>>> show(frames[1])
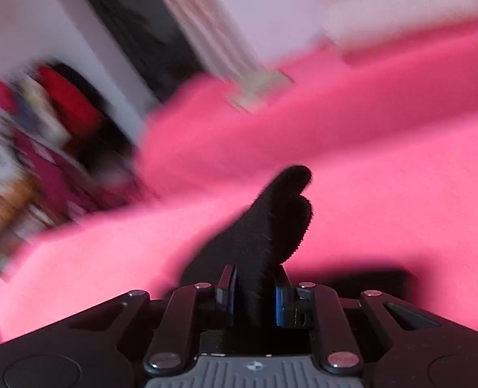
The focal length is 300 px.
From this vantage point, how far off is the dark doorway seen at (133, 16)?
Approximately 169 cm.
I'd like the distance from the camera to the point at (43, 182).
Approximately 161 cm.
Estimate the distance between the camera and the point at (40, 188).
Approximately 164 cm.
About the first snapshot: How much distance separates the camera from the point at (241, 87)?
Approximately 110 cm.
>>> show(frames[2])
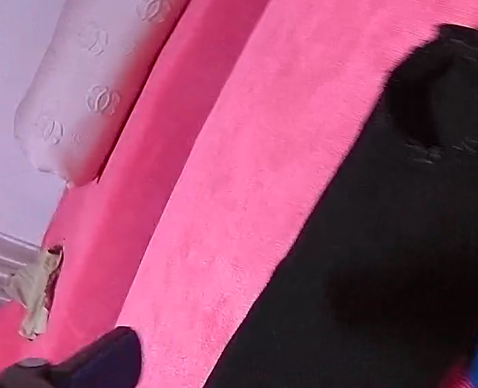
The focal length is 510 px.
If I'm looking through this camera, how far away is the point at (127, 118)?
Approximately 92 cm.
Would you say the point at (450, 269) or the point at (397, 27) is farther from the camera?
The point at (397, 27).
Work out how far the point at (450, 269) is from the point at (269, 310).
Approximately 8 cm.
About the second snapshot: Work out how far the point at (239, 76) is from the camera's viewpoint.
Approximately 39 cm.
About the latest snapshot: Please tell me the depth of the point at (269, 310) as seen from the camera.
Approximately 21 cm.
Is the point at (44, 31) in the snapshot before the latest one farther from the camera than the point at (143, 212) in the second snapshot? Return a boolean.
True
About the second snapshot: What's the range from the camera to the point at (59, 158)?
Approximately 93 cm.
